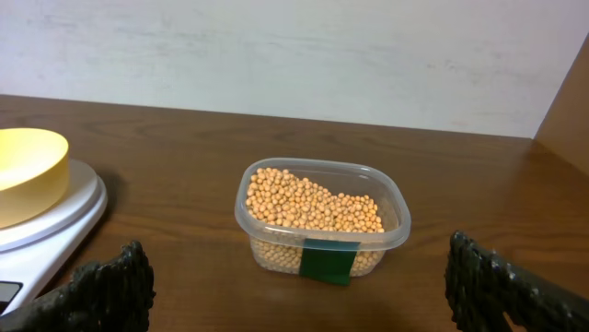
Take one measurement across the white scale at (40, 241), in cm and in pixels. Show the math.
True size: about 5.0 cm
Edge pixels: (22, 222), (66, 258)
Apparent size = sqrt((66 - 22)^2 + (258 - 222)^2) = 57 px
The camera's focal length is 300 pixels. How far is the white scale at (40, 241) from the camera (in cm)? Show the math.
Distance = focal length * true size / apparent size = 300 * 5.0 / 57 = 26.3 cm
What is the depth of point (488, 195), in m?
0.435
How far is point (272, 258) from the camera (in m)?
0.275
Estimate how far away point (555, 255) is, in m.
0.342
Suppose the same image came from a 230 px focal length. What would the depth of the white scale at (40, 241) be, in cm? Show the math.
Distance = focal length * true size / apparent size = 230 * 5.0 / 57 = 20.2 cm
